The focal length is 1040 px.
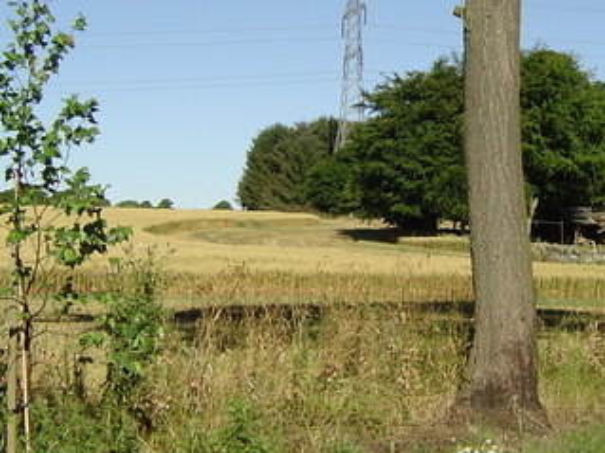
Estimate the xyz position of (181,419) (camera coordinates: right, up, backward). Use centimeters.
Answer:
(-89, -143, -794)

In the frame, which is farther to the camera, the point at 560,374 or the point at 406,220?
the point at 406,220

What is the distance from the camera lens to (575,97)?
62672mm

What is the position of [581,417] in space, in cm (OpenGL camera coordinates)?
(250, -172, -926)

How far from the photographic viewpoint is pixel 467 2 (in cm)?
908

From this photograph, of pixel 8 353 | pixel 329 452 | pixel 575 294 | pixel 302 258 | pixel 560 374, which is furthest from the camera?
pixel 302 258

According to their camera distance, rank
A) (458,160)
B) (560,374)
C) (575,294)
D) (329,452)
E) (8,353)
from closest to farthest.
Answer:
(8,353) < (329,452) < (560,374) < (575,294) < (458,160)

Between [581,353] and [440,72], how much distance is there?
59.2 m

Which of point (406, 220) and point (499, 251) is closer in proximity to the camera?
point (499, 251)

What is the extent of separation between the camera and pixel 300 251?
169 feet

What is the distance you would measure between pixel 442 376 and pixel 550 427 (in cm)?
126

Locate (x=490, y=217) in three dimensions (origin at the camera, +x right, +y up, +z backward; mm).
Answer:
(1602, 79, -8804)

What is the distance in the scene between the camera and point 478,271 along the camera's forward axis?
8879 millimetres

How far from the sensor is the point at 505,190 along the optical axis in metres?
8.79

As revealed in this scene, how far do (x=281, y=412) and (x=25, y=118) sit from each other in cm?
313

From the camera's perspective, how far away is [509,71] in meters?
8.83

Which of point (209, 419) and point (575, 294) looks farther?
point (575, 294)

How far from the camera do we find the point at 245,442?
725cm

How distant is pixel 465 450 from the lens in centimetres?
716

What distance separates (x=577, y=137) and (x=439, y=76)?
10792 millimetres

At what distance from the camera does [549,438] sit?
326 inches

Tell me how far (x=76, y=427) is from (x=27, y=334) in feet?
2.41

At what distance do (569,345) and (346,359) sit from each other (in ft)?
9.03
